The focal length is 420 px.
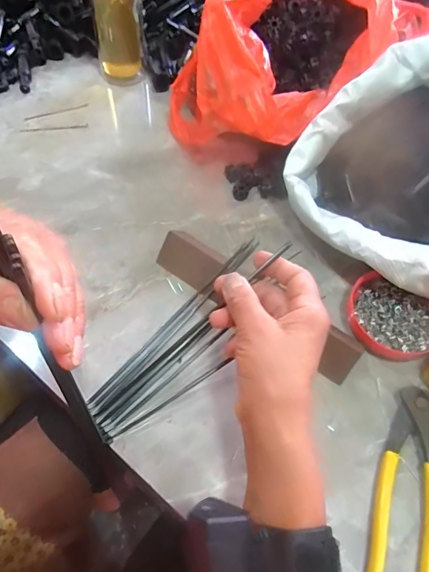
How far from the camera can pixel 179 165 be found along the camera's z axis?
527 millimetres

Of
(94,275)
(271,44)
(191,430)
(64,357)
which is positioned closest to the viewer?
(64,357)

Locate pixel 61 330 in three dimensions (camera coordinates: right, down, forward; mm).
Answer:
(-68, 20, 185)

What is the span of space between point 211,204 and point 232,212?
0.026 metres

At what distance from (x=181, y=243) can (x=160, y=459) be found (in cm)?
21.0

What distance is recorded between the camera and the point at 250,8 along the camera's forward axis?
496mm

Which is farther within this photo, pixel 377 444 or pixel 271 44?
pixel 271 44

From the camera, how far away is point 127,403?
0.348 m

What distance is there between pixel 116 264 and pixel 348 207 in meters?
0.256

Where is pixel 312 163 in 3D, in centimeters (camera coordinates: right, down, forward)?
(10.7, -13.4, 47.0)

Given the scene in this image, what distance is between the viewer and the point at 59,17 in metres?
0.616

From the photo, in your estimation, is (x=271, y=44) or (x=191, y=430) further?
(x=271, y=44)

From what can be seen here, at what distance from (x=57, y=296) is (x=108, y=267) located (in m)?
0.259

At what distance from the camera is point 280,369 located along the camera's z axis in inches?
10.56

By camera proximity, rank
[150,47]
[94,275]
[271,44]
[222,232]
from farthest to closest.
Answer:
[150,47] > [271,44] > [222,232] > [94,275]

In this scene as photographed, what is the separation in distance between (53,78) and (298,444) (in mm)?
602

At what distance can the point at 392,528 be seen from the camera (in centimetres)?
31.7

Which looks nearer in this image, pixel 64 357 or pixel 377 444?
pixel 64 357

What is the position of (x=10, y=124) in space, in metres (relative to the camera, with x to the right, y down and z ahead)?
(-0.261, -0.206, 0.542)

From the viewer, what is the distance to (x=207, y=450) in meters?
0.338

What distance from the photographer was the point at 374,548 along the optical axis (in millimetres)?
304

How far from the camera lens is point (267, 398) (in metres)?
0.260

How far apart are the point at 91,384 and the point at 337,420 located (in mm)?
216
